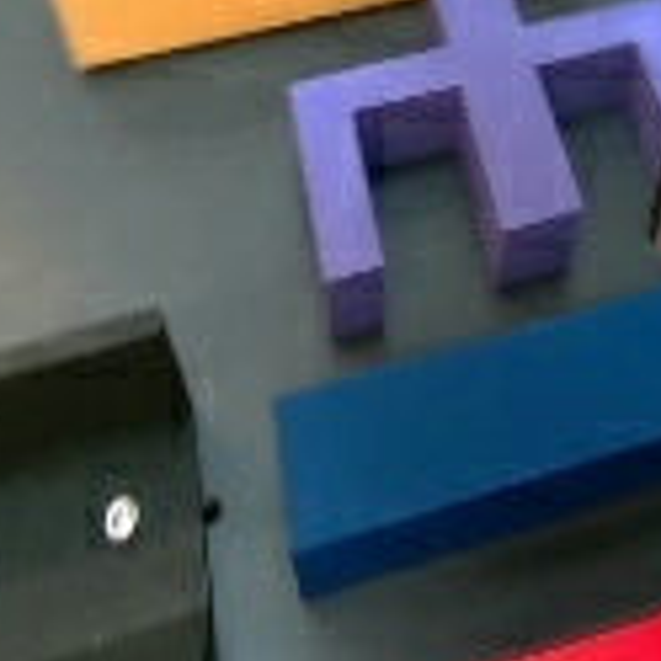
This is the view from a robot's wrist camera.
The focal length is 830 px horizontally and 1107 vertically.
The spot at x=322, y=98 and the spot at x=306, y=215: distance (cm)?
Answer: roughly 3.6 cm
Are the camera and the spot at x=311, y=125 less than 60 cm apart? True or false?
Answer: True
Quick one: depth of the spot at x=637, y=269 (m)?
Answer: I'd say 0.309 m.
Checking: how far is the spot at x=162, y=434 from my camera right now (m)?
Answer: Around 0.291 m.
